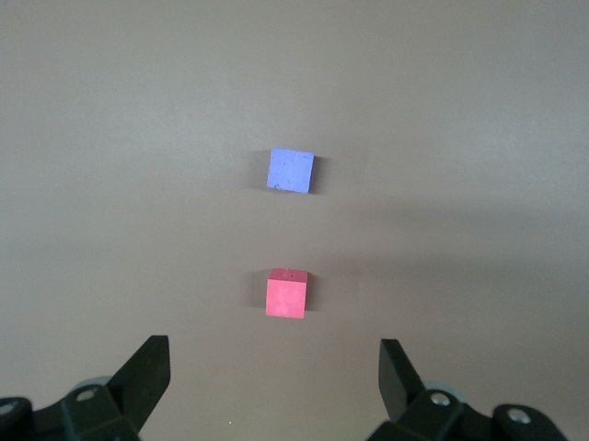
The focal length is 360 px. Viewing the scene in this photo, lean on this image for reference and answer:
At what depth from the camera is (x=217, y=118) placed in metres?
0.570

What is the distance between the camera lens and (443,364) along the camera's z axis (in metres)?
0.615

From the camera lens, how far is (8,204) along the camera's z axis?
611mm

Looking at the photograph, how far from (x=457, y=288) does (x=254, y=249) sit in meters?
0.346

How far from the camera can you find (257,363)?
63.4 cm

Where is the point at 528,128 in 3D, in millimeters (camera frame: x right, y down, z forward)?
(358, -149, 547)

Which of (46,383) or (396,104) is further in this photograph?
(46,383)

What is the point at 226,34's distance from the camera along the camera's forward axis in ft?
1.800

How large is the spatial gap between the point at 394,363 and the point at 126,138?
58.5 cm

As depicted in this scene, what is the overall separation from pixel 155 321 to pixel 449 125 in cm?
59.4

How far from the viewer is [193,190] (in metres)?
0.590

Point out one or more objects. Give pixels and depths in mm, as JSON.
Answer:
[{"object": "purple-blue cube", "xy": [291, 171], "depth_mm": 519}, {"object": "red-pink cube", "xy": [285, 295], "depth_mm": 550}]

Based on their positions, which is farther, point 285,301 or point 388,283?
point 388,283

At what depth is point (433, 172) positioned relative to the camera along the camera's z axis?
22.25 inches

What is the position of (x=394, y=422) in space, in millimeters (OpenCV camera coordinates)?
(25, 51, 91)

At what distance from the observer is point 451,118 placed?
0.551 metres

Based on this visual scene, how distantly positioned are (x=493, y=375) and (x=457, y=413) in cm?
62.9
